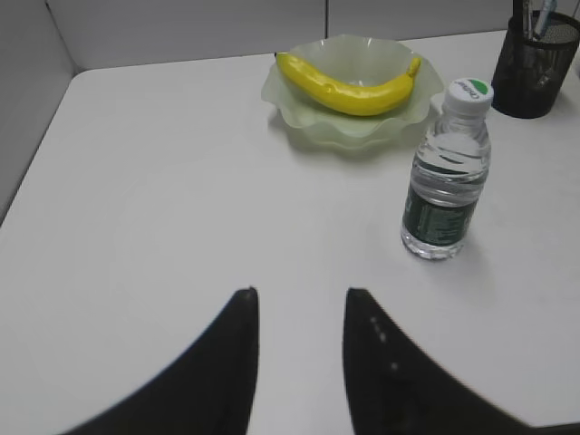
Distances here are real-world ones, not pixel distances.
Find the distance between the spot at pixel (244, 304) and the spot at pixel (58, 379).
33 centimetres
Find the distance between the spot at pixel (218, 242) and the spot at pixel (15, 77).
34 centimetres
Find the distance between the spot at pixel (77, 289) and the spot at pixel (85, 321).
4 centimetres
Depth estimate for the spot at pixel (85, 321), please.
40 centimetres
